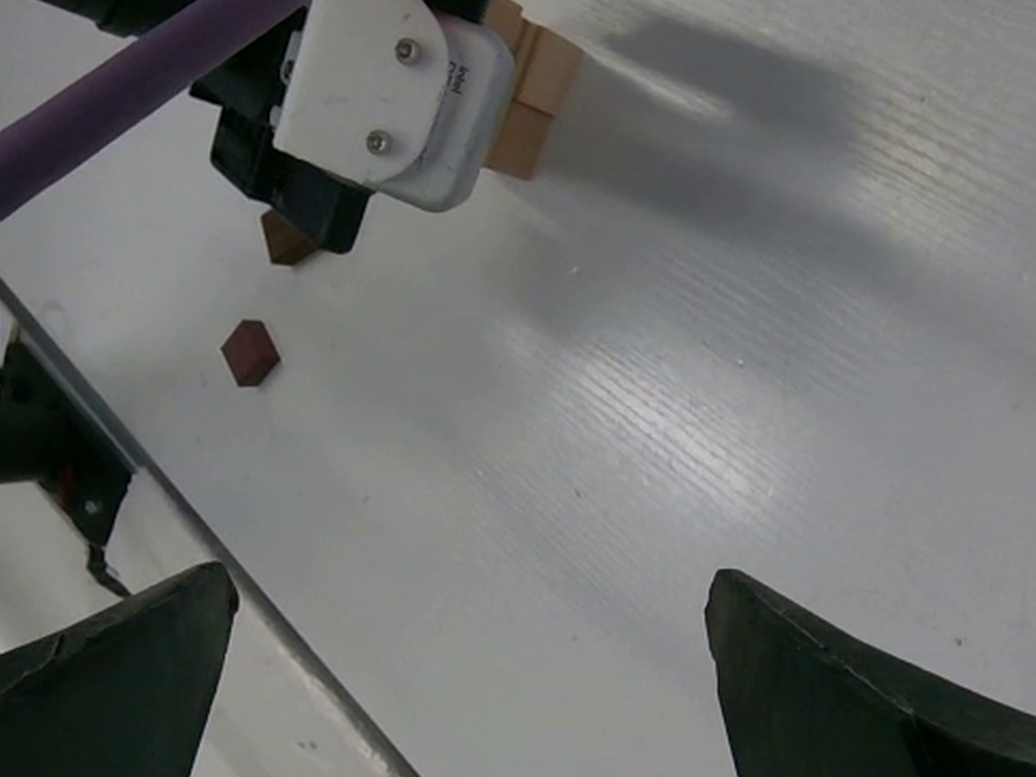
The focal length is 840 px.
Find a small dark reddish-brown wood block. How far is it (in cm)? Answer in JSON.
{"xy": [251, 351], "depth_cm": 49.5}
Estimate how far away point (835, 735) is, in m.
0.092
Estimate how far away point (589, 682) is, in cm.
39.0
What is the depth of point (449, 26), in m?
0.182
